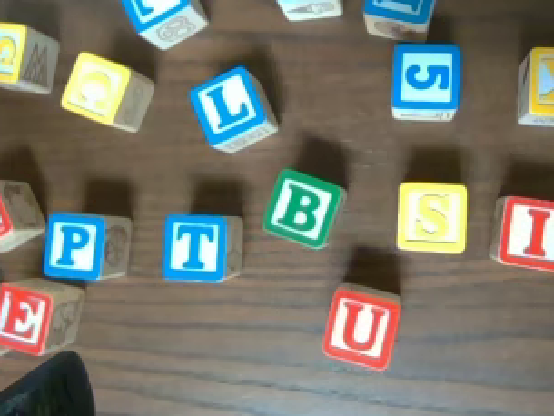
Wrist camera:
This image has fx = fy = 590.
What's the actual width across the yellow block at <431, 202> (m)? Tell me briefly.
Looks like 0.030 m.
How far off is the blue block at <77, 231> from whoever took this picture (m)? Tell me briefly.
Somewhere near 0.286 m.
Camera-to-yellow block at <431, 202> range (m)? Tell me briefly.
0.263 m from the camera.
